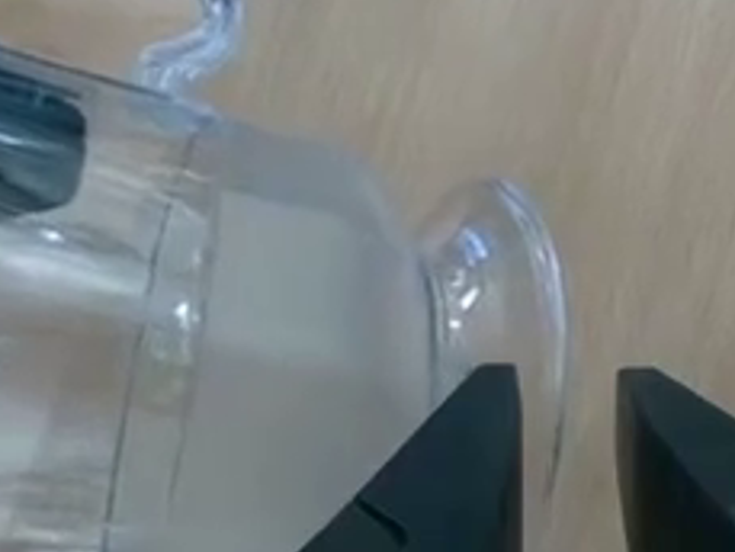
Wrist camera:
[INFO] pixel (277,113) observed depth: 21.0cm.
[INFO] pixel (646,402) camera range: 9.6cm.
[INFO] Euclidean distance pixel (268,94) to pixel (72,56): 14.0cm.
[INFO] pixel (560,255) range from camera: 16.6cm.
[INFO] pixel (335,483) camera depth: 14.9cm.
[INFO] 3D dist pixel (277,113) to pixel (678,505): 14.2cm.
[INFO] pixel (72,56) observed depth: 33.1cm.
